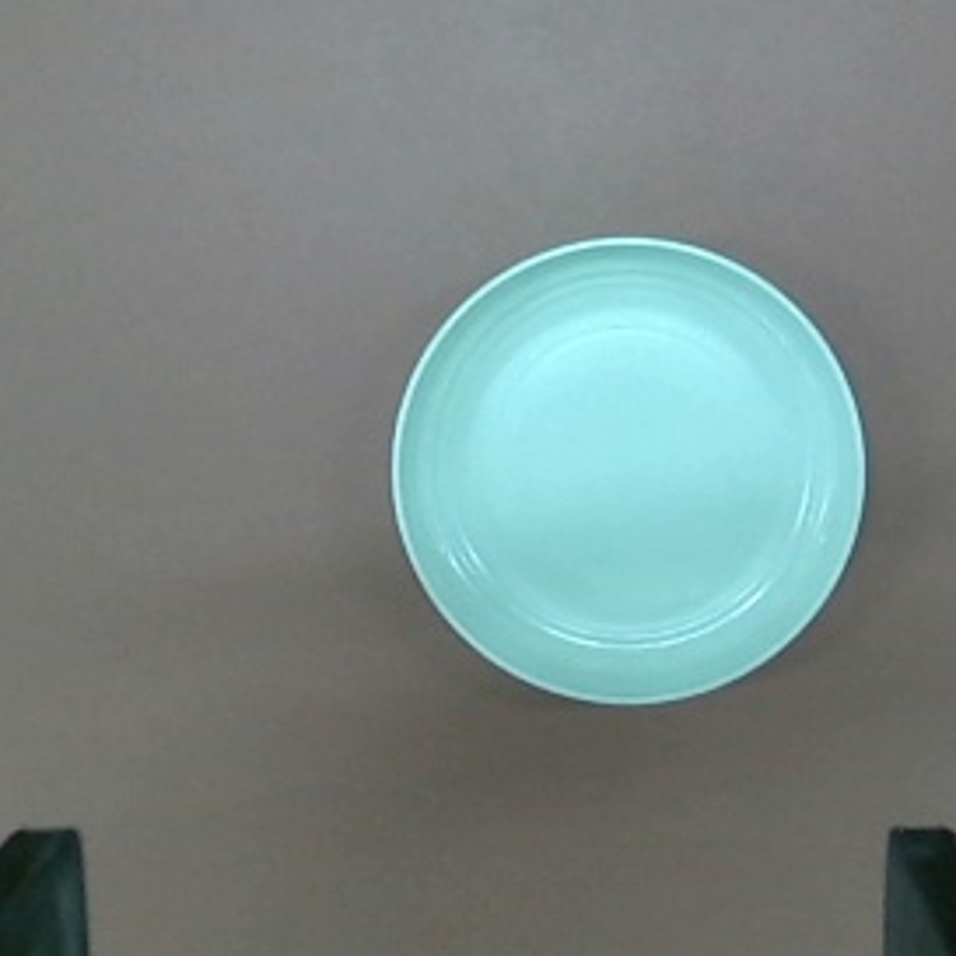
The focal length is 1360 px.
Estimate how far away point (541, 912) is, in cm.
61.0
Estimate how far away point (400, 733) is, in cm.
60.5
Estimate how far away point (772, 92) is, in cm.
58.2
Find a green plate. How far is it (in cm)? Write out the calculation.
Pixel: (628, 453)
Edges: (463, 306), (793, 635)
Size in pixels = sqrt((793 - 463)**2 + (635 - 306)**2) = 466 px
Physical size ~ 19.6 cm
Depth = focal length * physical size / size in pixels = 1360 * 19.6 / 466 = 57.2 cm
